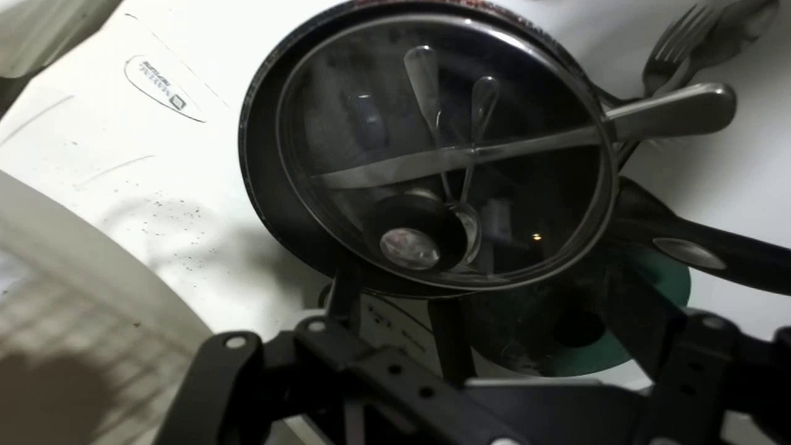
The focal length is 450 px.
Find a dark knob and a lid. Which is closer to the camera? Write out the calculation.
Dark knob: at (411, 245), depth: about 21.8 cm
Lid: at (550, 204), depth: about 25.2 cm
Comparison: 21.8 < 25.2
Answer: dark knob
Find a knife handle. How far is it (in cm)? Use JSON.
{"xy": [674, 117], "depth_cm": 19.7}
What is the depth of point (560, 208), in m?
0.25
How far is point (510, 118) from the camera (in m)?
0.23
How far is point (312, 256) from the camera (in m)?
0.31
